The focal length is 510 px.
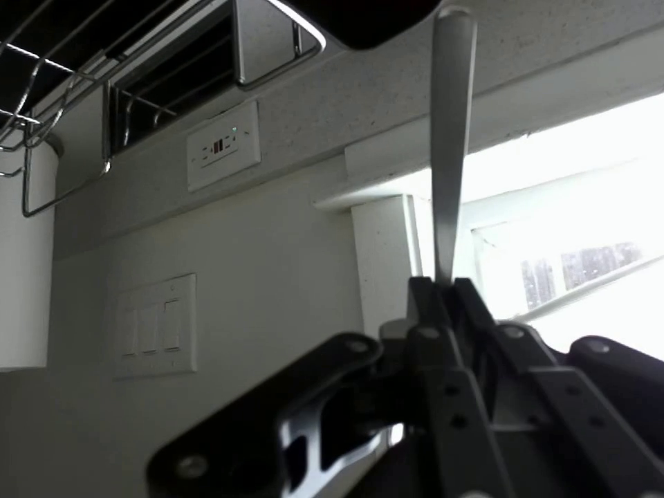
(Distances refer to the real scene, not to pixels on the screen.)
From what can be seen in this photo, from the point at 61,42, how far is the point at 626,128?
418 mm

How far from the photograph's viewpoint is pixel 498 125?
422mm

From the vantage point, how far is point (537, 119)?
38.8 centimetres

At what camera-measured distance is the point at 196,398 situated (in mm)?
623

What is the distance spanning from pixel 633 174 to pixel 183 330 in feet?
1.73

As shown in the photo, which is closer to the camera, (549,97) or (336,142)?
(549,97)

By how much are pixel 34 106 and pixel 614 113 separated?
18.15 inches

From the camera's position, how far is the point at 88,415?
0.75 meters

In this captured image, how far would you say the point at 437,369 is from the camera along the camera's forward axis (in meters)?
0.10

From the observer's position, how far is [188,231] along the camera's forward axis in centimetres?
66.7

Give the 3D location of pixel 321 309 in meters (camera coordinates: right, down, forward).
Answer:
(-0.011, 0.064, 0.532)

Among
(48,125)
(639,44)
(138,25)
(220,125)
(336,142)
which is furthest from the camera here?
(220,125)

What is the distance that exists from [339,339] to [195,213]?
0.57 meters

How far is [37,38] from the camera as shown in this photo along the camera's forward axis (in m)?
0.36

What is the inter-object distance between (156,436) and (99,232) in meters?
0.32

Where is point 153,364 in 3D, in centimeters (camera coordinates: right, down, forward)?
(-23.5, 15.3, 67.4)

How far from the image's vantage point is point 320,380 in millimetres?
105

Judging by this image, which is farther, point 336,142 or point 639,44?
point 336,142

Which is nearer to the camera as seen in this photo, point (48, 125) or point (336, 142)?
point (48, 125)

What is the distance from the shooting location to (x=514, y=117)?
420 millimetres

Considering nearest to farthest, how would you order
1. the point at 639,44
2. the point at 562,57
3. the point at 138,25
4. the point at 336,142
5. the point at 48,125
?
the point at 138,25, the point at 639,44, the point at 562,57, the point at 48,125, the point at 336,142

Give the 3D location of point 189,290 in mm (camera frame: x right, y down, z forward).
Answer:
(-181, 53, 652)

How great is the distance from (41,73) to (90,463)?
56.5 centimetres
